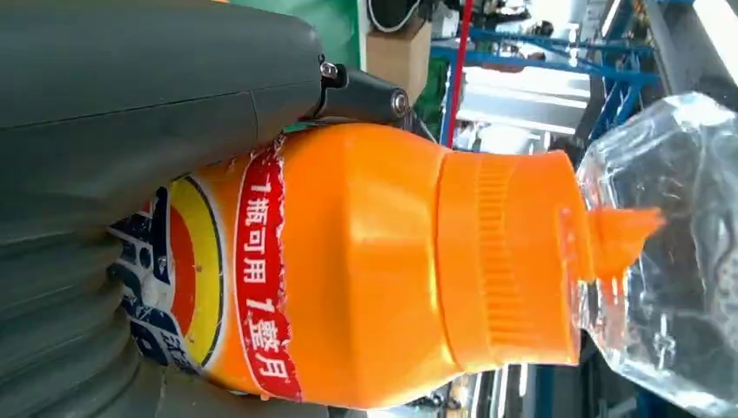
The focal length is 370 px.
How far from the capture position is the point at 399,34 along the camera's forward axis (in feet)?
3.082

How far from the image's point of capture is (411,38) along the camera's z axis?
933mm

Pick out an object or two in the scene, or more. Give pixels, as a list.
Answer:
- bottle (365, 262)
